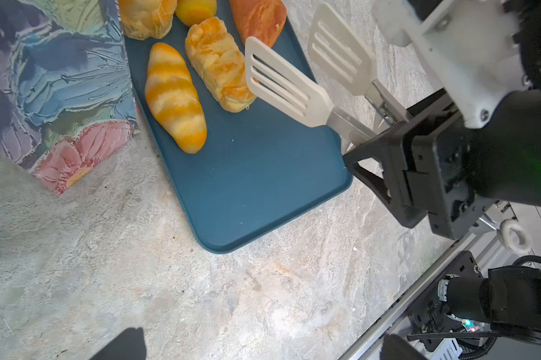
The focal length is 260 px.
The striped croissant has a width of 5.7 cm.
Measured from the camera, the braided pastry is 32.2 cm away.
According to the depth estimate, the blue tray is 34.9 cm from the camera.
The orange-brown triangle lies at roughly 36.3 cm from the camera.
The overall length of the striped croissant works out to 13.0 cm.
